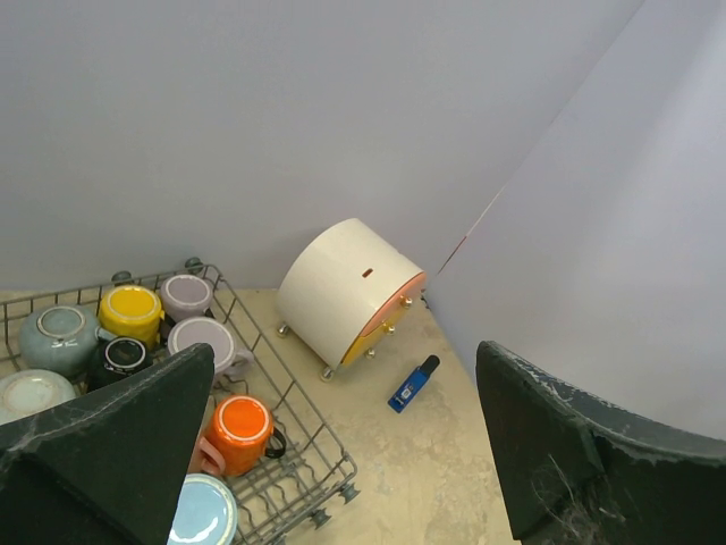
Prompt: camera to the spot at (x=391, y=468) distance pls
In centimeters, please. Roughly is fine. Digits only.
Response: 78

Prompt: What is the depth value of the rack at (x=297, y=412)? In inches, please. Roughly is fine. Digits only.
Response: 30

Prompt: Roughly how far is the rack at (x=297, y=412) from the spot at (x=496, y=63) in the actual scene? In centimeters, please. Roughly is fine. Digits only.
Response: 70

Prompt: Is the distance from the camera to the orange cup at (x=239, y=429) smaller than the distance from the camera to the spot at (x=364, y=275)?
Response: Yes

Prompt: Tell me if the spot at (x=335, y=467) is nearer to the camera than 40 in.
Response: Yes

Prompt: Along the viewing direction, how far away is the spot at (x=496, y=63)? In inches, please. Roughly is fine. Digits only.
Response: 30

